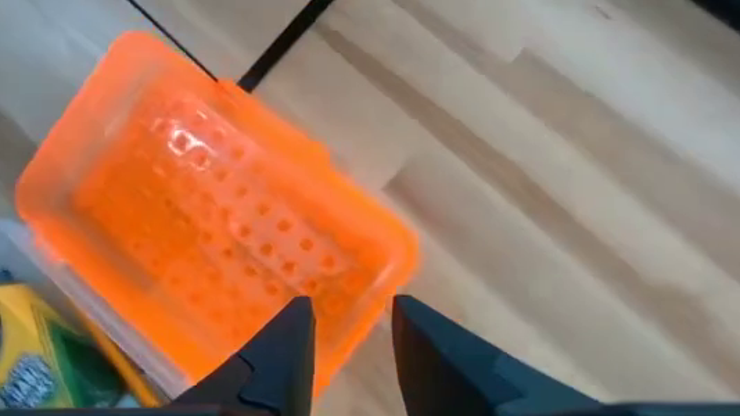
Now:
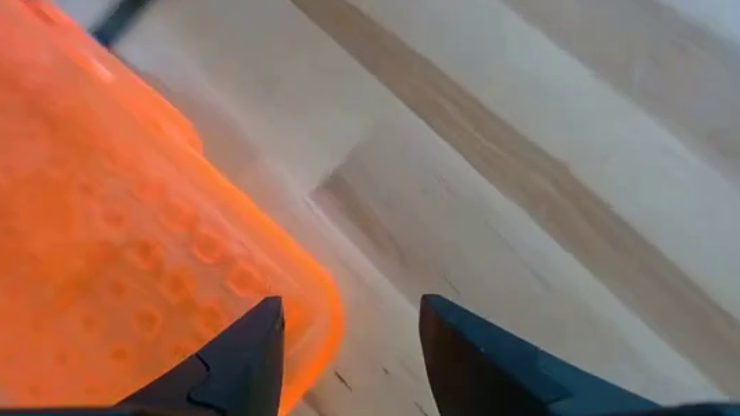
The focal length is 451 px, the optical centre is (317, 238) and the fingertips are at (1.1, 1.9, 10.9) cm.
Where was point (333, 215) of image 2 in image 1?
[399, 202]
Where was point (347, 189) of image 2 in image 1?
[405, 188]
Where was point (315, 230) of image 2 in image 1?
[388, 211]
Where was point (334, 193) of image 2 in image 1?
[397, 190]
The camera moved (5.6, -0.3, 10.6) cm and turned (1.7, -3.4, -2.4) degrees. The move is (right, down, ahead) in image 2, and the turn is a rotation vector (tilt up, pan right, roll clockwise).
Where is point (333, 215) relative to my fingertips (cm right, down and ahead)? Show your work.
Match in image 1: (399, 202)
Lens distortion: small
Without the rotation = (399, 202) rotated by (-1.7, 3.4, 2.4) degrees = (428, 219)
Shift in x = 428 - 333 = 95 px
Pixels from centre = 428 - 317 = 111 px
Depth = (focal length · move right - pixels from centre · move ahead) / shift = (451 · 5.6 - 111 · 10.6) / 95 = (2525.6 - 1176.6) / 95 = 1349 / 95 = 14.2 cm
Right of the camera = (x - centre x) · depth / focal length = (333 - 317) · 14.2 / 451 = 0.5 cm
Down from the camera = (y - centre y) · depth / focal length = (215 - 238) · 14.2 / 451 = -0.7 cm
From the fingertips = (right, down, depth) - fingertips = (0.5, -0.7, 14.2) - (1.1, 1.9, 10.9) = (-0.6, -2.6, 3.3) cm
Between the fingers? no
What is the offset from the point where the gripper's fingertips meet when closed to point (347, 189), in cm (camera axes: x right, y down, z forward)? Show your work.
Match in image 1: (405, 188)
Lens distortion: small
Without the rotation = (405, 188) rotated by (-1.7, 3.4, 2.4) degrees = (435, 205)
Shift in x = 435 - 347 = 88 px
Pixels from centre = 435 - 317 = 118 px
Depth = (focal length · move right - pixels from centre · move ahead) / shift = (451 · 5.6 - 118 · 10.6) / 88 = (2525.6 - 1250.8) / 88 = 1274.8 / 88 = 14.5 cm
Right of the camera = (x - centre x) · depth / focal length = (347 - 317) · 14.5 / 451 = 1.0 cm
Down from the camera = (y - centre y) · depth / focal length = (189 - 238) · 14.5 / 451 = -1.6 cm
From the fingertips = (right, down, depth) - fingertips = (1.0, -1.6, 14.5) - (1.1, 1.9, 10.9) = (-0.1, -3.5, 3.6) cm
Between the fingers? no
